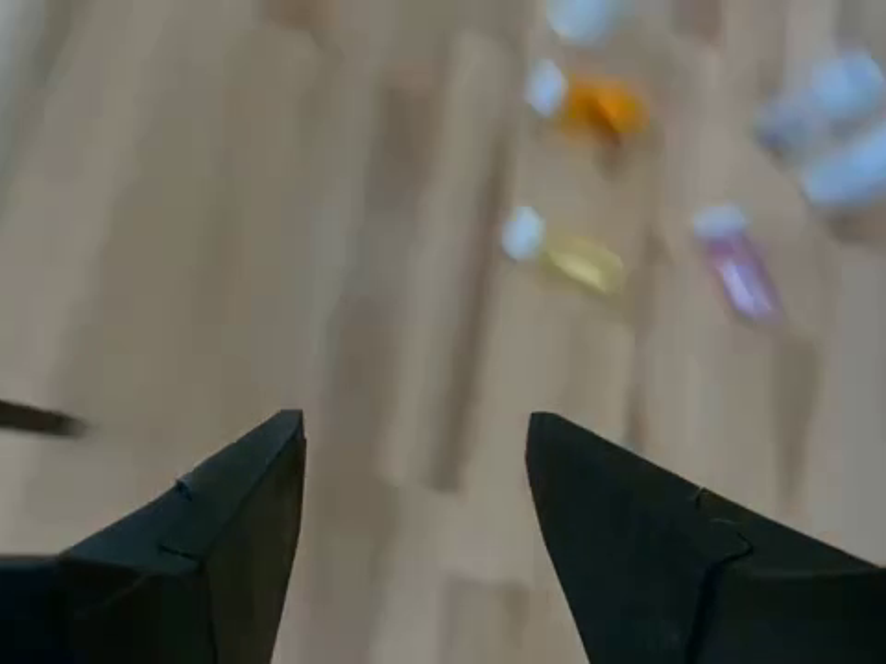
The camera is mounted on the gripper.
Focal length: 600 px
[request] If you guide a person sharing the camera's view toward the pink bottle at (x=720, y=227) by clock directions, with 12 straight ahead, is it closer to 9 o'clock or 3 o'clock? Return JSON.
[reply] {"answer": "3 o'clock"}
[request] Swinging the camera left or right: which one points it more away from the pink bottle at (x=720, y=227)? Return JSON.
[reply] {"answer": "left"}
